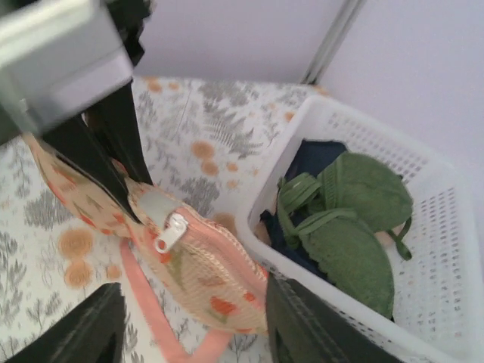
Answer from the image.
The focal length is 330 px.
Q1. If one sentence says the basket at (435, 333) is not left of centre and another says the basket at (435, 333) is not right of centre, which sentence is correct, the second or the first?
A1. the first

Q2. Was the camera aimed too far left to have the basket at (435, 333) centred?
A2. yes

